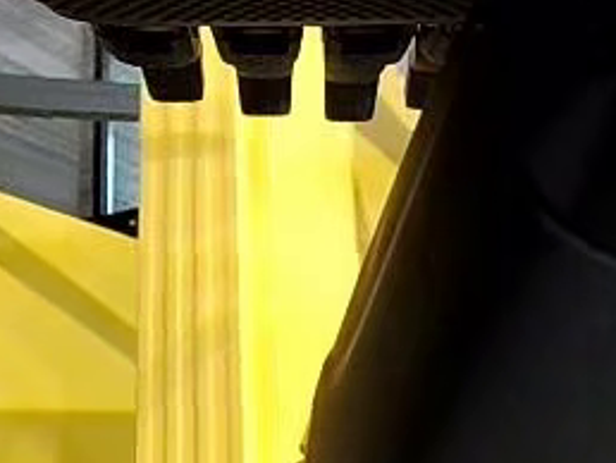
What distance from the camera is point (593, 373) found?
6.9 cm

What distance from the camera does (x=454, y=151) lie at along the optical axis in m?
0.069

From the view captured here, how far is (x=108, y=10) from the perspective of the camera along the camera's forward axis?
0.091m

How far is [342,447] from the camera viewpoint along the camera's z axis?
0.089m

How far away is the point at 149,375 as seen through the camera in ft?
0.911

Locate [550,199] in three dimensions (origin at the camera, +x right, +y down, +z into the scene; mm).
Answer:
(21, -3, 63)

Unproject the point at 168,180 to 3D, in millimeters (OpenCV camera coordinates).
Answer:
(-56, -20, 289)

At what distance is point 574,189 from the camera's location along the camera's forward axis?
0.202ft

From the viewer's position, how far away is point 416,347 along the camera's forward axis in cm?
7.7

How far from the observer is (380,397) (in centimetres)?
8.2

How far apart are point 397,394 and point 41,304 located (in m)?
0.642

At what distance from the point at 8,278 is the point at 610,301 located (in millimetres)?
645

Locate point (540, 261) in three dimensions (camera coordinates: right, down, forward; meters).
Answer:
(0.021, 0.003, 0.065)

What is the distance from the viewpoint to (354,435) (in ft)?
0.285
